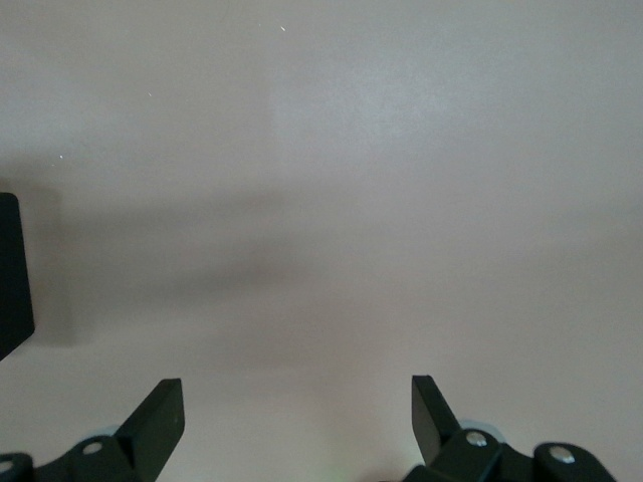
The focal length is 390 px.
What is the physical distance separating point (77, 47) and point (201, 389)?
20.74 inches

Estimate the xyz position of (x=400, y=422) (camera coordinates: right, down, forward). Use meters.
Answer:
(0.128, 0.303, 0.651)

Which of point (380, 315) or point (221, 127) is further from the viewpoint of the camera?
point (380, 315)

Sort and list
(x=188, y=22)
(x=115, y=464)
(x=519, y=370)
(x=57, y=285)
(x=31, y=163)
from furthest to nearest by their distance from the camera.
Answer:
(x=519, y=370)
(x=57, y=285)
(x=31, y=163)
(x=188, y=22)
(x=115, y=464)

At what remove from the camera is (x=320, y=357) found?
0.62 m

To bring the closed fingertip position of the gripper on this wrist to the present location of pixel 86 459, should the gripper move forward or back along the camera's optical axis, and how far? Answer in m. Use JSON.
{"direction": "back", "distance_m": 0.065}

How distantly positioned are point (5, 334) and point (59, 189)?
8.43 inches

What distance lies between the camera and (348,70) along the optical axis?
1.699 feet

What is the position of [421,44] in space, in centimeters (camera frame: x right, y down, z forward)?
(12.9, -26.2, 51.1)

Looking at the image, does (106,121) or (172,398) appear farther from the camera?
(106,121)

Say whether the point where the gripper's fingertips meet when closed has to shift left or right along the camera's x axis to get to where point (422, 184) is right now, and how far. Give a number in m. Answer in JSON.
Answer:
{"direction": "right", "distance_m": 0.151}

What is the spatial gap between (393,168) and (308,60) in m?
0.18

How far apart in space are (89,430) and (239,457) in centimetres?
25.5

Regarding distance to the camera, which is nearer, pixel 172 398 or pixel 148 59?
pixel 172 398

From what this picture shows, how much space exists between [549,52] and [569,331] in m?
0.42

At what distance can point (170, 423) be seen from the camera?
0.461 feet

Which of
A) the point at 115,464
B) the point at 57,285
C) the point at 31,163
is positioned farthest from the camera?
the point at 57,285

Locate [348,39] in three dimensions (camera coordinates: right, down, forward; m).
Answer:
(0.032, -0.267, 0.508)

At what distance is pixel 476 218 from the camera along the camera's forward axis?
0.57 meters

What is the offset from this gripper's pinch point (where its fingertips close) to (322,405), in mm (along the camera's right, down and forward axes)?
(7, 209, 477)

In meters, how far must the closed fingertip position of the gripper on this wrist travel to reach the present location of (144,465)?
0.06

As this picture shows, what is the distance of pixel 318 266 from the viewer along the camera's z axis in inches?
22.97

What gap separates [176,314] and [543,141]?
597 mm

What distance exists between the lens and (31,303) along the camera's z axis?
0.59m

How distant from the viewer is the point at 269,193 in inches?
21.89

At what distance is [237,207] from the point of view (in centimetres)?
56.1

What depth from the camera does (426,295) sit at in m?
0.60
